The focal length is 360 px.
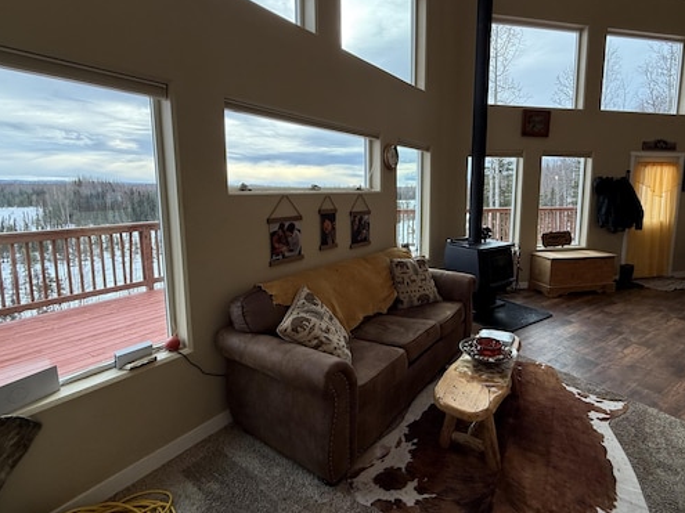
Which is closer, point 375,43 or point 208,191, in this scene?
point 208,191

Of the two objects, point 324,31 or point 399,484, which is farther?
point 324,31

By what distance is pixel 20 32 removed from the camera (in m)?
1.40

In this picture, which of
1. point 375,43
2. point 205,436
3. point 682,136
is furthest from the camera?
point 682,136

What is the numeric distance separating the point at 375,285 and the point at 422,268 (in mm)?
545

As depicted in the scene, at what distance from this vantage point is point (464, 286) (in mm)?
3146

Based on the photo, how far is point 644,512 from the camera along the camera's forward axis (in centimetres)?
156

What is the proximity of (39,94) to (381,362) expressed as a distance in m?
2.06

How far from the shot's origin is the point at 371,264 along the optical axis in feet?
10.1

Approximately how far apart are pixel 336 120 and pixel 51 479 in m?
2.68

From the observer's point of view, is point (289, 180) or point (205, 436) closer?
point (205, 436)

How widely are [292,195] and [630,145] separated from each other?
5191 mm

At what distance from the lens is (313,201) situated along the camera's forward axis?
9.15ft

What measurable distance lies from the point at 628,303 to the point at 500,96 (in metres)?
3.10

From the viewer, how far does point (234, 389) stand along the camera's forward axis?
2.18 m

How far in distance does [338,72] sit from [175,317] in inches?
85.7

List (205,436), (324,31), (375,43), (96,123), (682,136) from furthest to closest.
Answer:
(682,136) → (375,43) → (324,31) → (205,436) → (96,123)

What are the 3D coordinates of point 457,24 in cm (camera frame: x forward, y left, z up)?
(437, -148, 300)

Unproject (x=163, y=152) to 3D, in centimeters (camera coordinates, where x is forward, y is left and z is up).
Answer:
(194, 93, 55)

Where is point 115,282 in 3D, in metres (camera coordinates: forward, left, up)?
(2.06, 1.21, -0.13)

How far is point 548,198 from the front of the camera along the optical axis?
4955 mm

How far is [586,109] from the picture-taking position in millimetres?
4651

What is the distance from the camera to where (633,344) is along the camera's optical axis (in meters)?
3.13
